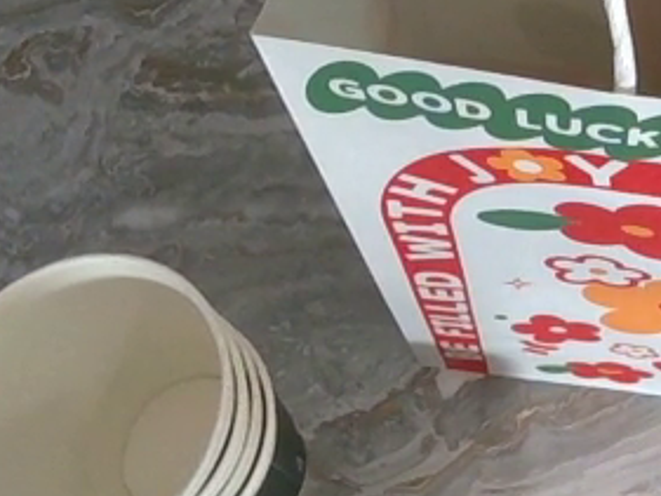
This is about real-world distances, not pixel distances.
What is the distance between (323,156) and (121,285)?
103 millimetres

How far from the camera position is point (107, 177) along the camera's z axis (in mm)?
509

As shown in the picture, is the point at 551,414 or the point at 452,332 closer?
the point at 452,332

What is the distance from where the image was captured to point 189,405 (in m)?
0.39

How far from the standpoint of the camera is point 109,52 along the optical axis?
1.769 ft

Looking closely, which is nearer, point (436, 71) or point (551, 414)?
point (436, 71)

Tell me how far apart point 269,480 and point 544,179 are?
0.563 ft

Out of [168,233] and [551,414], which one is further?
[168,233]

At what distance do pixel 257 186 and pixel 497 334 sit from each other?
6.89 inches

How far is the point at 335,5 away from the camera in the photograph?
0.805 feet

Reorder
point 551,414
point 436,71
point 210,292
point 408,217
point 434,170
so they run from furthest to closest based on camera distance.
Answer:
point 210,292 → point 551,414 → point 408,217 → point 434,170 → point 436,71

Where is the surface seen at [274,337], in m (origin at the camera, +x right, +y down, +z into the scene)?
(-0.025, 0.042, 0.457)

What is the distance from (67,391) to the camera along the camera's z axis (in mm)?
351

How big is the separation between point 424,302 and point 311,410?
120 mm

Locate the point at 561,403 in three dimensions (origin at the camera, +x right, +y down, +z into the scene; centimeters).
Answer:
(10.5, 7.1, 41.4)

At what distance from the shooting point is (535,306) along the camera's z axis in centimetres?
32.2

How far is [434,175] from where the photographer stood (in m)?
0.24

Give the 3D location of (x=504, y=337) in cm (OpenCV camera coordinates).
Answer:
(6.9, 3.6, 36.4)

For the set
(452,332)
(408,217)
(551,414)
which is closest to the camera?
(408,217)

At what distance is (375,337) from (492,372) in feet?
0.20

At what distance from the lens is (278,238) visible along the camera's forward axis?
1.559 ft

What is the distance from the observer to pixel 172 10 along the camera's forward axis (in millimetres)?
541

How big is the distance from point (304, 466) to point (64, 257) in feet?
0.56
